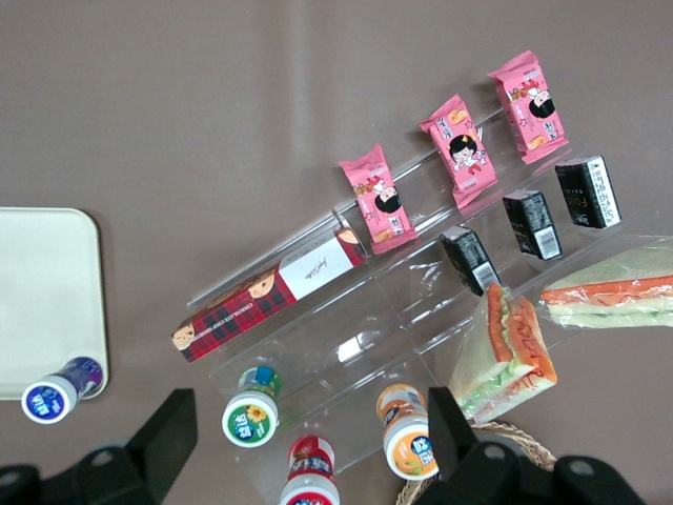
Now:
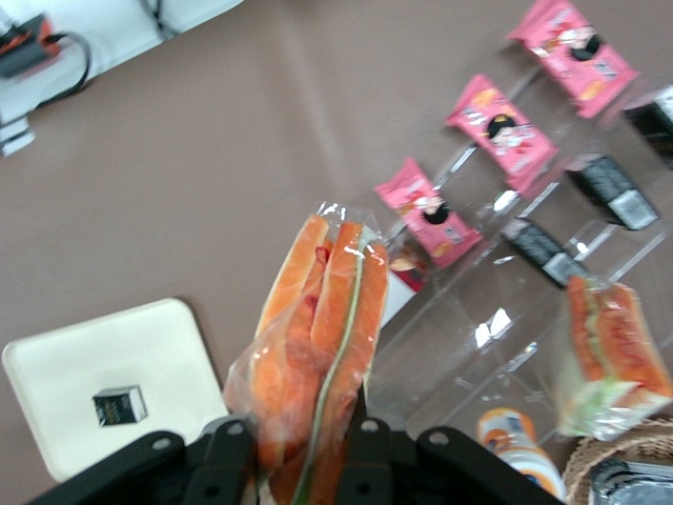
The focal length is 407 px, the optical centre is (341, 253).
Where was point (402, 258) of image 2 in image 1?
[351, 231]
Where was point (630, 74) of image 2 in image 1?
[562, 140]
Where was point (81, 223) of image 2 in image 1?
out of view
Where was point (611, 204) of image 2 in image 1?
[535, 233]
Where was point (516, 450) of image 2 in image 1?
[417, 416]
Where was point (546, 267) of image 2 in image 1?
[475, 271]
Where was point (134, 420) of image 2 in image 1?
out of view
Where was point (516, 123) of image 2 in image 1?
[475, 147]
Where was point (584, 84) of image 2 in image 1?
[533, 135]
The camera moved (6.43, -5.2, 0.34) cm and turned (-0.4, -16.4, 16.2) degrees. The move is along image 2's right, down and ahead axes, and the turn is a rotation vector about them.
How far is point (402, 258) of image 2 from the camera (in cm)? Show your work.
In image 1: (351, 231)
Lens distortion: small
With the camera's turn undone = (351, 231) rotated by (0.4, 16.4, -16.2) degrees = (463, 208)
Parallax in x = 463 - 402 = 61 px
Pixels from centre = 463 - 341 = 122 px
Depth = (focal length · move right - pixels from centre · move ahead) / parallax = (407 · 6.43 - 122 · 0.34) / 61 = (2617.01 - 41.48) / 61 = 2575.53 / 61 = 42.2 cm
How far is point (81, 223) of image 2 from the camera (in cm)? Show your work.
In image 1: out of view, so can't triangulate
Estimated depth ≈ 62.2 cm
